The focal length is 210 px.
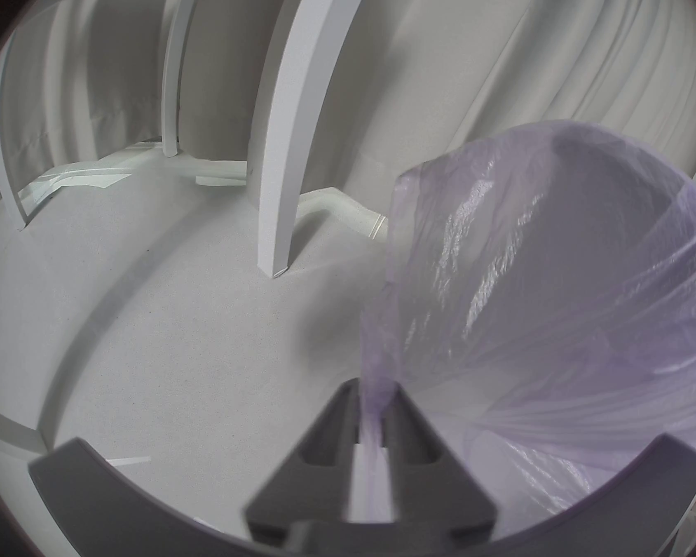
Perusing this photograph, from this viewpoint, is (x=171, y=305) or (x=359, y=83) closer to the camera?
(x=171, y=305)

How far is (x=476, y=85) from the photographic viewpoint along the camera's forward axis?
183 millimetres

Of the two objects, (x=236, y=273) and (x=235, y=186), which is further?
(x=235, y=186)

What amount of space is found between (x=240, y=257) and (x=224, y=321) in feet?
0.283

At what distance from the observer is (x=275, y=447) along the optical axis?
14.2 cm

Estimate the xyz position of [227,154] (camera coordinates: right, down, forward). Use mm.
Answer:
(-211, -211, 309)

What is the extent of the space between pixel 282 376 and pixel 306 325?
5.9 centimetres

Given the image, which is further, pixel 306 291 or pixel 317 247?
pixel 317 247

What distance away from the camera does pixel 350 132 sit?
28.9 cm

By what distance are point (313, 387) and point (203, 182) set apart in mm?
365

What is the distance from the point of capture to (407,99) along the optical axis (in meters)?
0.232

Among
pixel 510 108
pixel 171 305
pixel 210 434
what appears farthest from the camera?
pixel 510 108

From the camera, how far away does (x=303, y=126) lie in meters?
0.124

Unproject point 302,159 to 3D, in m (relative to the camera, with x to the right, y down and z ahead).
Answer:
(-0.036, -0.090, 0.147)

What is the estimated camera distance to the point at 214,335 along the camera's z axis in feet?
0.597

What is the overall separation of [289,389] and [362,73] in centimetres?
38.0

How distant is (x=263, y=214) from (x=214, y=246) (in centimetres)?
10.8

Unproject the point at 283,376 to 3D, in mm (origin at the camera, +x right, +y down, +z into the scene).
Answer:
(-59, 89, 182)

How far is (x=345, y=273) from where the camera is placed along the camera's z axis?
28.3 centimetres

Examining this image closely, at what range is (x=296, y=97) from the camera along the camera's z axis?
0.345ft

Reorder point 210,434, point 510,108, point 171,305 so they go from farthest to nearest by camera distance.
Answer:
point 510,108, point 171,305, point 210,434

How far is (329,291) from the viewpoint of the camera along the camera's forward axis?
257 millimetres

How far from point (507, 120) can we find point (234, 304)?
462 mm
